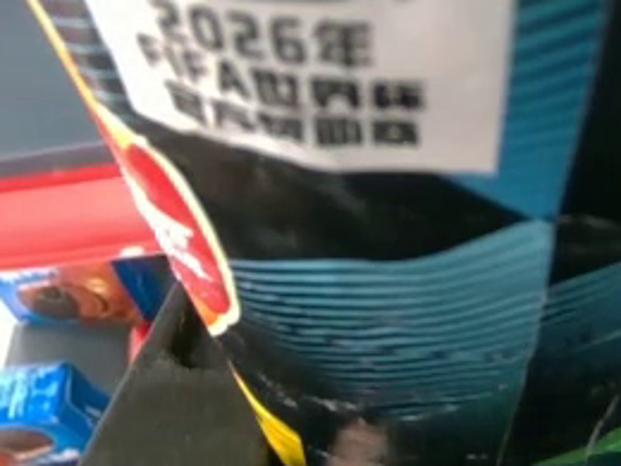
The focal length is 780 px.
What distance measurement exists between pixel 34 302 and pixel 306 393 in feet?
2.196

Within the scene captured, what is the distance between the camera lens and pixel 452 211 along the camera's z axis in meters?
0.046

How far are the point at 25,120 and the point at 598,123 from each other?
1.033 ft

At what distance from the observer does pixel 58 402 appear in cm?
60.4

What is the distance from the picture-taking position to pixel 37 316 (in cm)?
71.6

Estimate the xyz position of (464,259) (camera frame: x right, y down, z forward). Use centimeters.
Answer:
(1.0, 0.2, 5.0)

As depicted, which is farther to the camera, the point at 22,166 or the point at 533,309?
the point at 22,166

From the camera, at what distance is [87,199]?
30.5 centimetres

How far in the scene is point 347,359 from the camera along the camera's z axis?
0.061 m

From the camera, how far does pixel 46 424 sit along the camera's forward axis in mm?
603

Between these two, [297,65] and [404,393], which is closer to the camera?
[297,65]

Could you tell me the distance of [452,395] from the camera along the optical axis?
6.3cm

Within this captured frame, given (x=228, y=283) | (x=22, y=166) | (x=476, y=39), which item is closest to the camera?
(x=476, y=39)

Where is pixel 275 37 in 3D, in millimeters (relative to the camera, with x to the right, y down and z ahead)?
(-2, -10, 39)

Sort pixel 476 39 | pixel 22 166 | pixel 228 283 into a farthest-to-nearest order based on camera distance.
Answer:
pixel 22 166
pixel 228 283
pixel 476 39

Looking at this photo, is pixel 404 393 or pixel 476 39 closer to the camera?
pixel 476 39

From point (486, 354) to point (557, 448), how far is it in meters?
0.019

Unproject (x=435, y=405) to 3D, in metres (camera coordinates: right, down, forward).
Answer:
(0.010, 0.014, 0.064)

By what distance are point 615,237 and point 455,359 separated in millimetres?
16

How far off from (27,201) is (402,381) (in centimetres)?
27.0

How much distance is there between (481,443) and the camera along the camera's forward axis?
0.226 feet

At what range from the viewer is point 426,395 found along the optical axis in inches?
2.49
